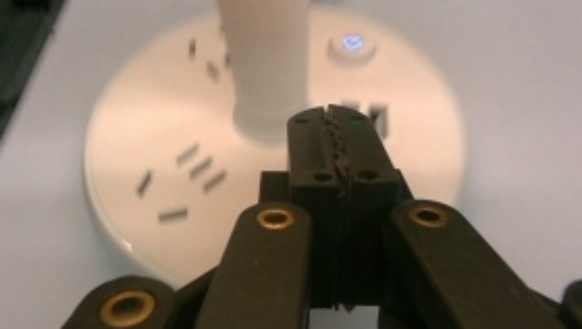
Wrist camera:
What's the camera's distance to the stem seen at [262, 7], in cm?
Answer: 9.9 centimeters, roughly.
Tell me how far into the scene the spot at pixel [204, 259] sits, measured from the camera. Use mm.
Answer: 114 millimeters, roughly.
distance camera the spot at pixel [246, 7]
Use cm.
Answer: The depth is 9.9 centimeters.
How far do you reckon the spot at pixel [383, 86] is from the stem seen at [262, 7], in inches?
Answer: approx 2.4 inches
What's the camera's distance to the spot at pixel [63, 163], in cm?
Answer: 17.0 centimeters or so.
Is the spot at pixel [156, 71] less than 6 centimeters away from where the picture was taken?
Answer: No.
